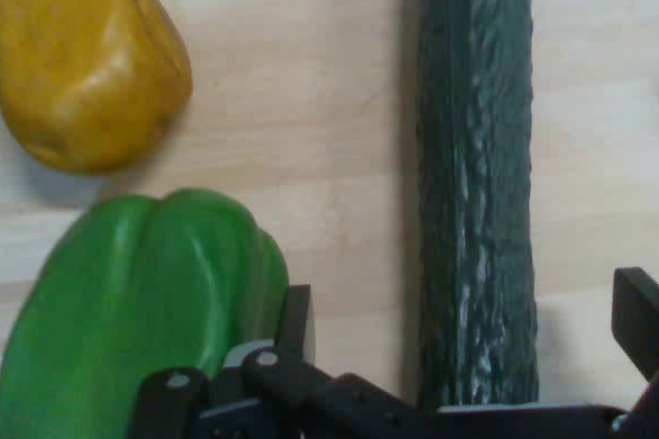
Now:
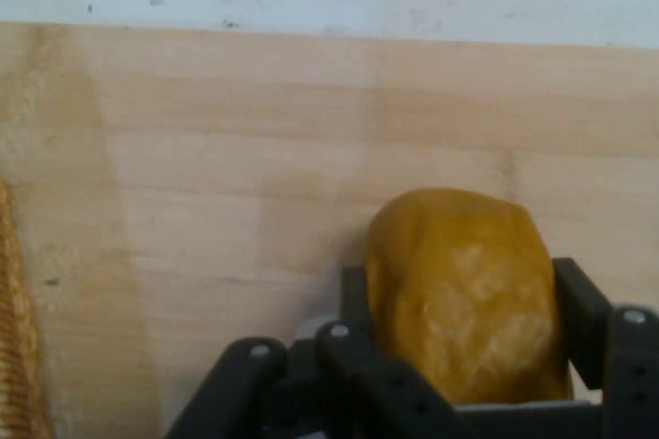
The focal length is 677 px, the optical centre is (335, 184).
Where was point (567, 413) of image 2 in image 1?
on the gripper
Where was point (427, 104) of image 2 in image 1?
out of view
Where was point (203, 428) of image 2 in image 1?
on the gripper
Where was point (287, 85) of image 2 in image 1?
out of view
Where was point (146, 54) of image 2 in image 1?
out of view
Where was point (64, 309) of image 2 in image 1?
out of view
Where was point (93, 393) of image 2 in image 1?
out of view
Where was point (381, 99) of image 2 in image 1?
out of view
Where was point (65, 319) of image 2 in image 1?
out of view
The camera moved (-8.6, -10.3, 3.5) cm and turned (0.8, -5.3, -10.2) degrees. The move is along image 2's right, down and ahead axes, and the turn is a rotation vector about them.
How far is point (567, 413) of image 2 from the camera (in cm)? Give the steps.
Same point in image 1: it moves with the camera, so can't triangulate
Depth ≈ 11.1 cm
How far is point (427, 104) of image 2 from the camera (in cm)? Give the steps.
Same point in image 1: out of view, so can't triangulate
Depth ≈ 27.5 cm
